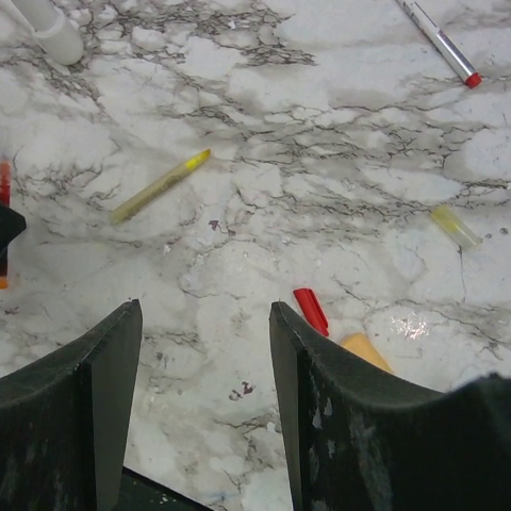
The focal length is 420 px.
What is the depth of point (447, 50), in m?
0.34
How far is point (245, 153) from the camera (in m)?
0.36
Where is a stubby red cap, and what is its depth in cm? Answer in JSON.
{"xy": [474, 80], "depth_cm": 33.3}
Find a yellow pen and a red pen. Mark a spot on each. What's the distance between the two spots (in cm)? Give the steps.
Yellow pen: pixel (164, 183), depth ≈ 36.2 cm
Red pen: pixel (306, 297), depth ≈ 32.1 cm
Gap in the image plane ≈ 14.9 cm
Depth gap = 36.2 - 32.1 = 4.1 cm
Total distance = √(gap in the image plane² + depth gap²) = √(14.9² + 4.1²) = 15.5 cm
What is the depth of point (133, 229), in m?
0.37
